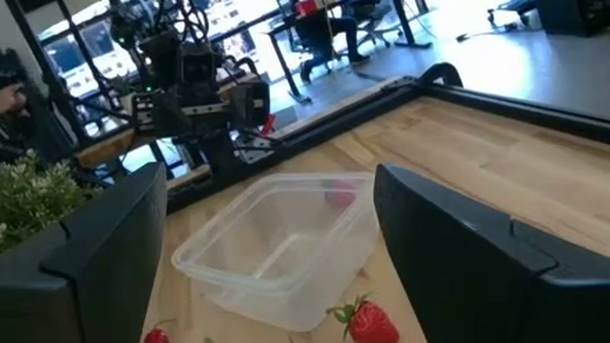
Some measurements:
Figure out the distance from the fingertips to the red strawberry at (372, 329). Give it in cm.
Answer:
27.3 cm
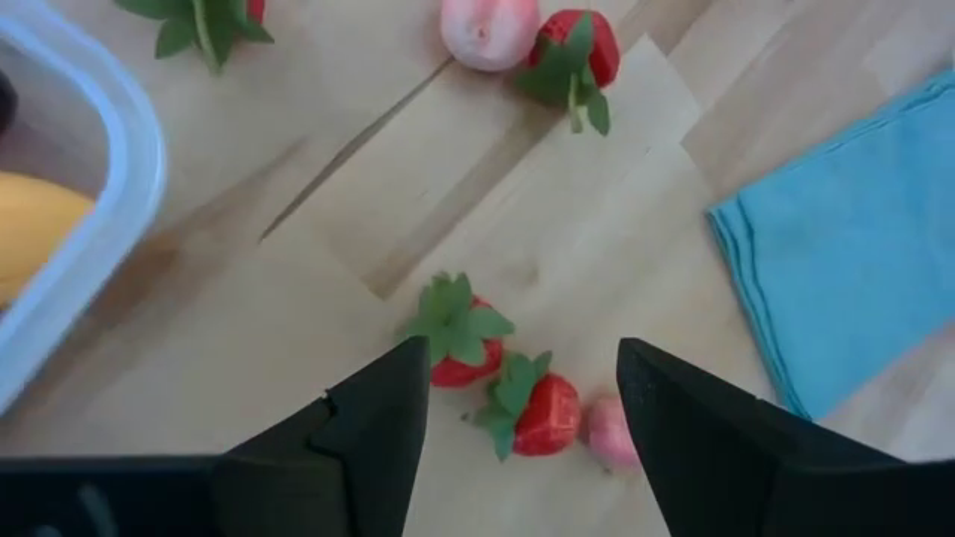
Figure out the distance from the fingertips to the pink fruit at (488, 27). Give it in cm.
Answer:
10.8 cm
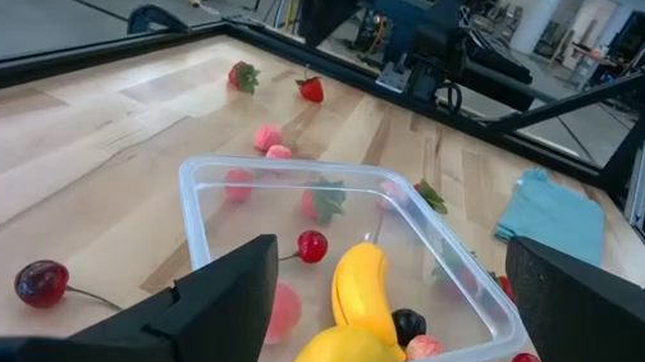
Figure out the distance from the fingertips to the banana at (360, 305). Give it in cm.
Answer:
14.6 cm
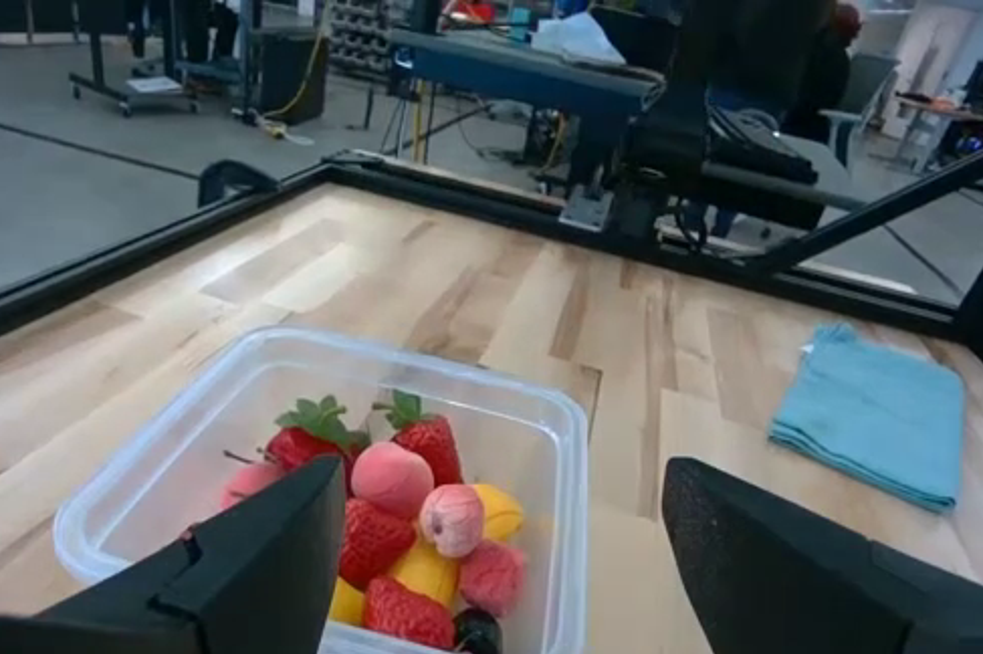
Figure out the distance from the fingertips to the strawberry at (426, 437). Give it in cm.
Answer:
21.3 cm
